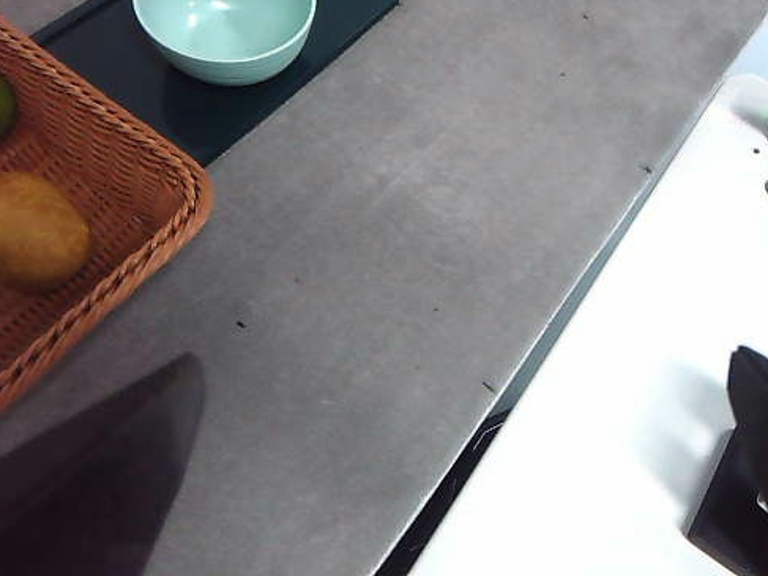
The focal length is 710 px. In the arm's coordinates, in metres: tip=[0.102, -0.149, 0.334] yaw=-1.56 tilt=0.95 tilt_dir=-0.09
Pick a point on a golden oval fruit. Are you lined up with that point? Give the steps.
Golden oval fruit: at (24, 229)
Going straight down, the gripper lands: below the image
Gap right in the image: about -0.214 m
Gap up in the image: about 0.161 m
Image right, in the arm's axes = (cos(yaw), sin(yaw)) = (cos(-1.56), sin(-1.56)) = (0.011, -1.000)
Image up, in the arm's axes = (-sin(yaw), cos(yaw)) = (1.000, 0.011)
Move = gap right * image right + gap up * image up = -0.214 * (0.011, -1.000) + 0.161 * (1.000, 0.011) = (0.159, 0.216) m
Target = tip + move = (0.102, -0.149) + (0.159, 0.216) = (0.261, 0.067) m
Length of the move = sqrt(0.159^2 + 0.216^2) = 0.268 m
Lined up (within 0.02 m)? 0.268 >= 0.02, so no
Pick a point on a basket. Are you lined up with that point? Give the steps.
Basket: at (128, 182)
Going straight down, the gripper lands: below the image
Gap right in the image: about -0.179 m
Gap up in the image: about 0.213 m
Image right, in the arm's axes = (cos(yaw), sin(yaw)) = (cos(-1.56), sin(-1.56)) = (0.011, -1.000)
Image up, in the arm's axes = (-sin(yaw), cos(yaw)) = (1.000, 0.011)
Move = gap right * image right + gap up * image up = -0.179 * (0.011, -1.000) + 0.213 * (1.000, 0.011) = (0.211, 0.181) m
Target = tip + move = (0.102, -0.149) + (0.211, 0.181) = (0.313, 0.032) m
Length of the move = sqrt(0.211^2 + 0.181^2) = 0.278 m
Lined up (within 0.02 m)? 0.278 >= 0.02, so no
